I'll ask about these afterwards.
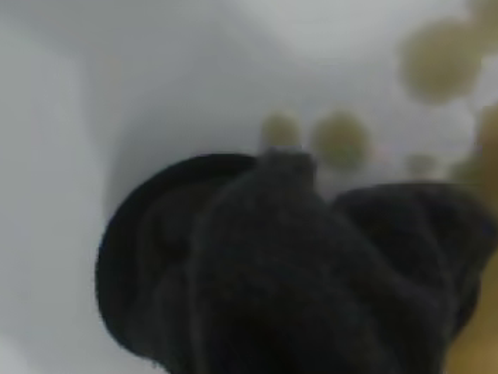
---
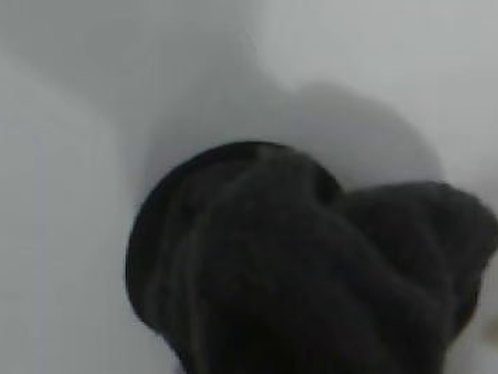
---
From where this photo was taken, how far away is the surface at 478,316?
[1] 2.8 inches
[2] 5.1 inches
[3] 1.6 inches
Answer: 2
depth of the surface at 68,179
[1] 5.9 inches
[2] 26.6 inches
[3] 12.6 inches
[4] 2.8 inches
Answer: 1
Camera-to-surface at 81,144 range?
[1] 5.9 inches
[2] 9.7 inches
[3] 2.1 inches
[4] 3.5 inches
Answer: 1
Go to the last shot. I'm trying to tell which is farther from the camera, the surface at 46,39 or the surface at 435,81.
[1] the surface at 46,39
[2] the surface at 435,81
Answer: 1
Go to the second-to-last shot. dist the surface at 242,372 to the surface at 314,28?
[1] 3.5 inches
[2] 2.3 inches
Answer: 2
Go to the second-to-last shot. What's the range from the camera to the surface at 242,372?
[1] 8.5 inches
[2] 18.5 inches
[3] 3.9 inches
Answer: 3
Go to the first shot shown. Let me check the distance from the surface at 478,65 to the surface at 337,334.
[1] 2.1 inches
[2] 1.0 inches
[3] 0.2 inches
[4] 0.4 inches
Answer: 1
